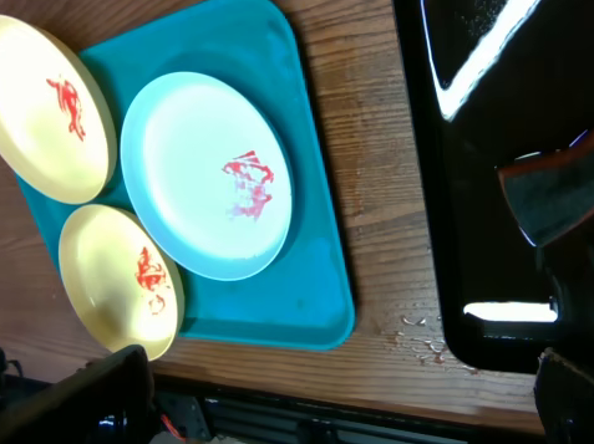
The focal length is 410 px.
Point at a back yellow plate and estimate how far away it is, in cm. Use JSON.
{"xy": [122, 282], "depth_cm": 47.9}
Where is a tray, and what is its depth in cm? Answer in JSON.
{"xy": [224, 40], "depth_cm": 32.1}
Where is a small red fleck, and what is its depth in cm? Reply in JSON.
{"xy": [69, 103], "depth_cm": 40.1}
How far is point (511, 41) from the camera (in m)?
0.238
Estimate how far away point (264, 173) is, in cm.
34.4
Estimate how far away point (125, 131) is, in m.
0.370
